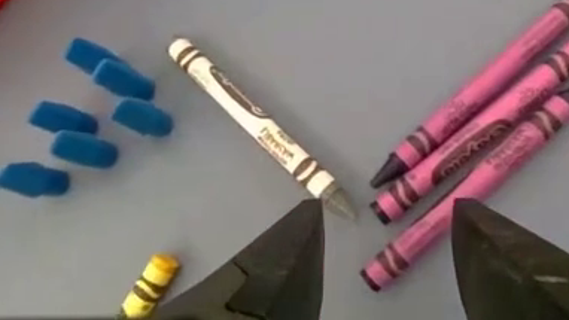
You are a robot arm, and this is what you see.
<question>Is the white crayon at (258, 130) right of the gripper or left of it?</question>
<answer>Left.</answer>
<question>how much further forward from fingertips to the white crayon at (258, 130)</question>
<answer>Approx. 5.2 centimeters.</answer>
